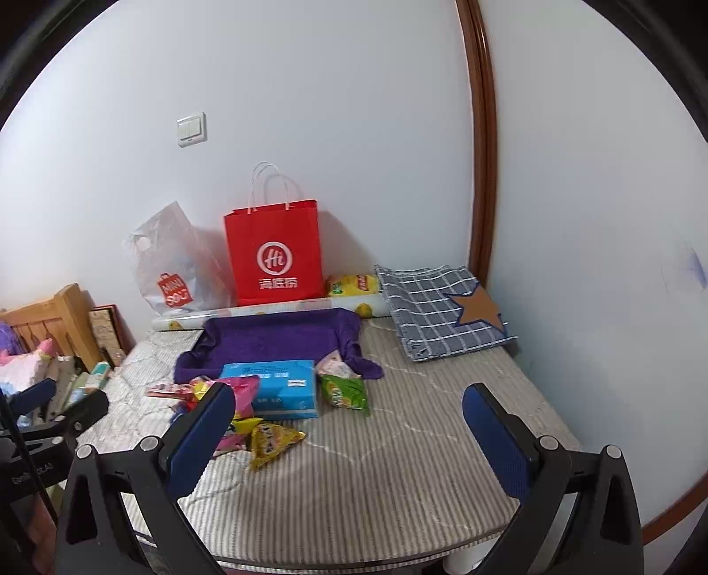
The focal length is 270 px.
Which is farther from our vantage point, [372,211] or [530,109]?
[372,211]

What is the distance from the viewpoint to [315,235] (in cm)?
60.8

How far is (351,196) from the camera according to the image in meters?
0.69

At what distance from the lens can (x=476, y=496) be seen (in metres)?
0.26

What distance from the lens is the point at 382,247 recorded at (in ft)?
2.52

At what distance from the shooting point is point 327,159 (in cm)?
63.3

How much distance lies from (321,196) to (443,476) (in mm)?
676

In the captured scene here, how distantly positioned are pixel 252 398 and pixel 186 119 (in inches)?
28.96

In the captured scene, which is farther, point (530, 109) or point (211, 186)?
point (211, 186)

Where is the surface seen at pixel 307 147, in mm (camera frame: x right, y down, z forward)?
(-110, -414, 610)

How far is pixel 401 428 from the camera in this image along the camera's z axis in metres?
0.37

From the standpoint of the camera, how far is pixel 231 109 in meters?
0.53

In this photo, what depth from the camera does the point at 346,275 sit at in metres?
0.78

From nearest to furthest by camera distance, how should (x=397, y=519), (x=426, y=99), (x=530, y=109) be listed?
(x=397, y=519) < (x=530, y=109) < (x=426, y=99)

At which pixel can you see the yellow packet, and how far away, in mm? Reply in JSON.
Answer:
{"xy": [272, 442], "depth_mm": 315}

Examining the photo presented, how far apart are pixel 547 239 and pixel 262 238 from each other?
661mm

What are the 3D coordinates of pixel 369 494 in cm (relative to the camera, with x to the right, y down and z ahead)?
(2.4, 23.0, 27.8)

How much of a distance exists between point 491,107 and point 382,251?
548 millimetres
